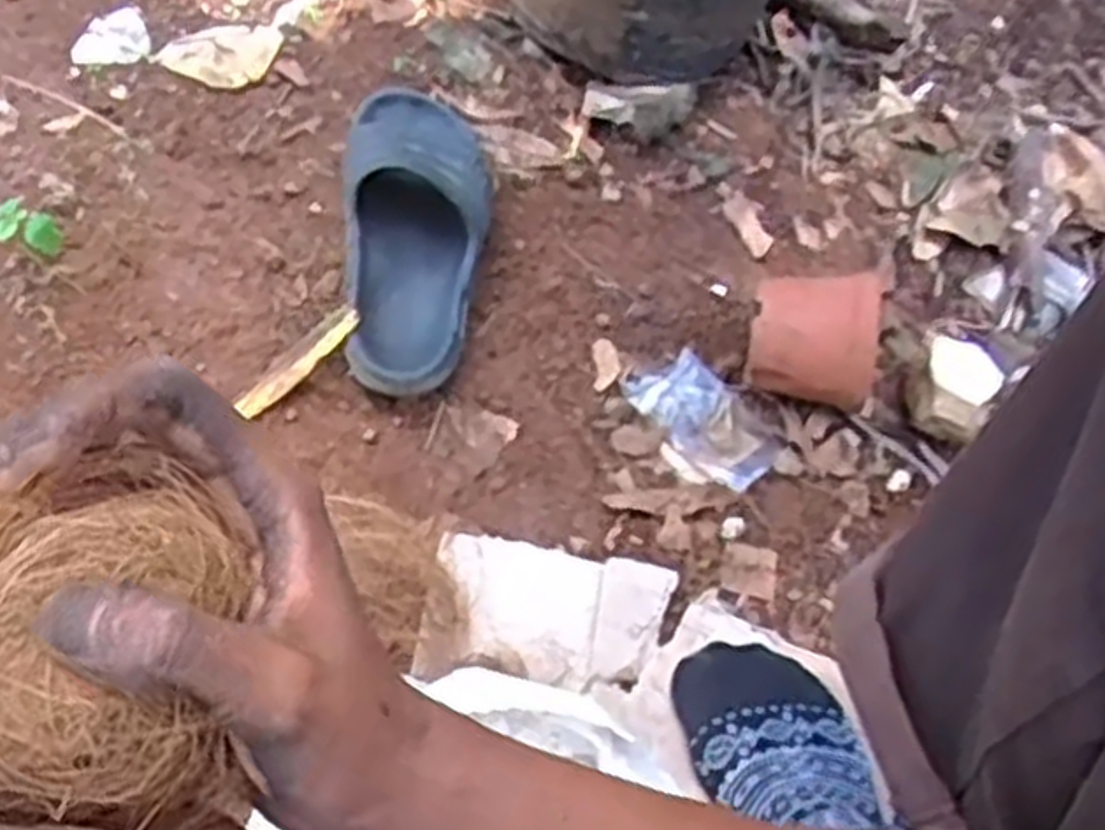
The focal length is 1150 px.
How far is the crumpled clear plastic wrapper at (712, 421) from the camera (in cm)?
84.9
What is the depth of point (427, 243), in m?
0.85
